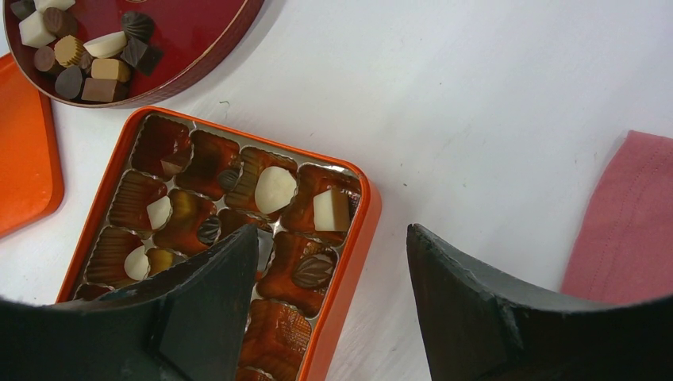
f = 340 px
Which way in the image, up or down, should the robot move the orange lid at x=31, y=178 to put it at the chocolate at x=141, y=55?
Up
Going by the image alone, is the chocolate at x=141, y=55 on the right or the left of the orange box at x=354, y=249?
Left
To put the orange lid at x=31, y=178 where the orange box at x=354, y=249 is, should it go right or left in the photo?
Right
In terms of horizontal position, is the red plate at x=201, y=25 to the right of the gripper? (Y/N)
N
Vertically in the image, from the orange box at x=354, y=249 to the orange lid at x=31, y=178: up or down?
Up
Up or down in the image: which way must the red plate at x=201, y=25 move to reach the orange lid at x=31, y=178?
Down
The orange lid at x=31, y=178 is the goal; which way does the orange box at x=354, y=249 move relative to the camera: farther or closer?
Farther
